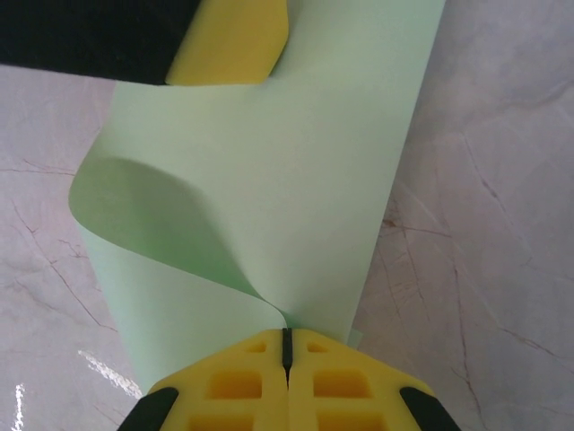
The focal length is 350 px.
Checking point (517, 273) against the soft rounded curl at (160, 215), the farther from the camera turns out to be the soft rounded curl at (160, 215).
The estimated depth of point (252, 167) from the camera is 9.6 centimeters.
